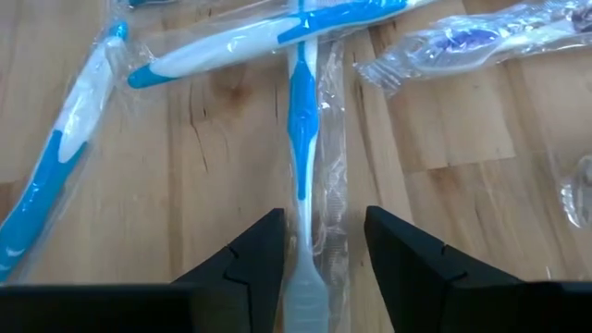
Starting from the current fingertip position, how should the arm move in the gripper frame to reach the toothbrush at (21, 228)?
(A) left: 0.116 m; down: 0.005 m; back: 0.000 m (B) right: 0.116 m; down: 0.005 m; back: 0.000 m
A
